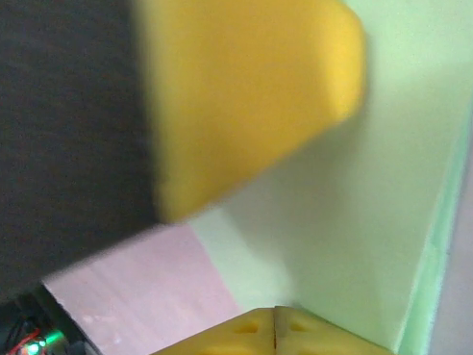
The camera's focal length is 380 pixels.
Q1. how far left right up down to get on the paper located at column 397, row 203
Answer in cm.
A1. right: 2.3, then up: 3.9

